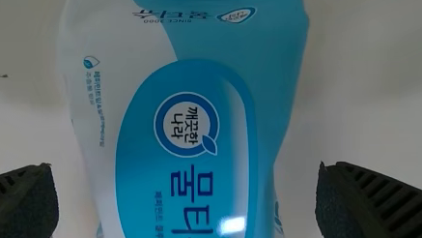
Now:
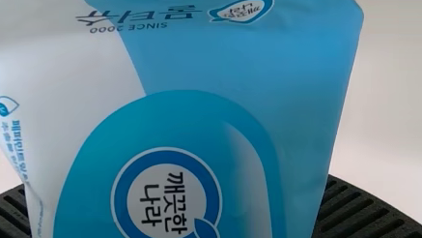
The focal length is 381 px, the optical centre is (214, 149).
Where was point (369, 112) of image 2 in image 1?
out of view
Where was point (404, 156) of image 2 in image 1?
out of view
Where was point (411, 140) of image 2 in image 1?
out of view
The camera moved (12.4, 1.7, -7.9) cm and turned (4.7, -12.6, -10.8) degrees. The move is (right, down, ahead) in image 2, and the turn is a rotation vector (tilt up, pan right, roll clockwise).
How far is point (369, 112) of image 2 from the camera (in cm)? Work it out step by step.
Same point in image 1: out of view, so can't triangulate
Estimated depth ~ 20.7 cm
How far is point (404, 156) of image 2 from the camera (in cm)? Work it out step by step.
Same point in image 1: out of view, so can't triangulate
Estimated depth ~ 20.7 cm
